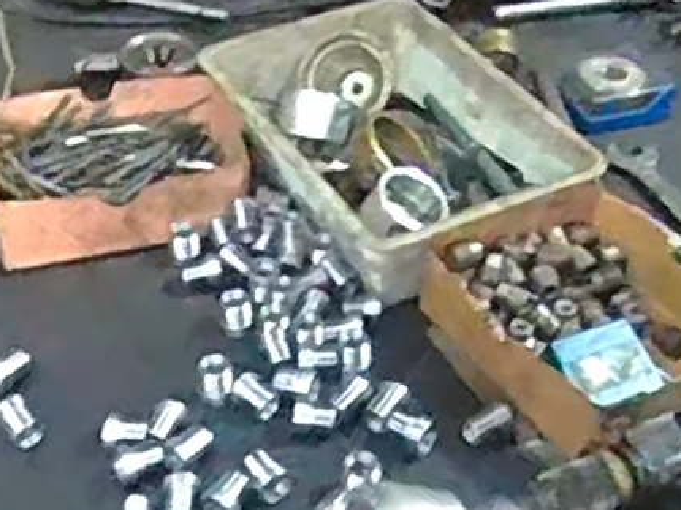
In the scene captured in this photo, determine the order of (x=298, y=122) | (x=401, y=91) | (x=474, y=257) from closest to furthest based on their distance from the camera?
(x=474, y=257), (x=298, y=122), (x=401, y=91)

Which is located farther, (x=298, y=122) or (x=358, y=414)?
(x=298, y=122)

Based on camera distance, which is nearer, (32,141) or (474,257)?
(474,257)

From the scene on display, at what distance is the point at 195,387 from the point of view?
0.626 metres

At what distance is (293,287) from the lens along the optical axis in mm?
688

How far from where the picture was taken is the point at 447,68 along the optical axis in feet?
2.722

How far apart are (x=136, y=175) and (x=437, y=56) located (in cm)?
24.3

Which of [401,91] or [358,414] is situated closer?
[358,414]

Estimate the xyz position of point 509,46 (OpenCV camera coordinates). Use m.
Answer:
(0.133, -0.165, 0.893)

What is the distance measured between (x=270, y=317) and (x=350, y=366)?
6.1 centimetres

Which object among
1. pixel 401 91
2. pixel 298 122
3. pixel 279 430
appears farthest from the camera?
pixel 401 91

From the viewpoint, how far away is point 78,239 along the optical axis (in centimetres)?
71.3

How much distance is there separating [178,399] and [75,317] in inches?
4.01

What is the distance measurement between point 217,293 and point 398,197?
130 mm

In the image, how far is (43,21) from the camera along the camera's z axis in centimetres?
94.9

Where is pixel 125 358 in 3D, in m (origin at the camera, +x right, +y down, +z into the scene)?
(-0.125, 0.060, 0.645)

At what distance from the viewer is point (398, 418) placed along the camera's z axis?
61.0cm

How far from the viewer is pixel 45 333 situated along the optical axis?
2.159 ft

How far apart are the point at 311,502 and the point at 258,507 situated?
0.027 m

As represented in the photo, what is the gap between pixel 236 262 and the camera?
2.323 ft

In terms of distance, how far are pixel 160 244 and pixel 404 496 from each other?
40.2cm

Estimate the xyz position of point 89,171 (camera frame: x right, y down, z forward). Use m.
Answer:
(-0.168, -0.056, 0.748)

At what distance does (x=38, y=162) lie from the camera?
0.752 m
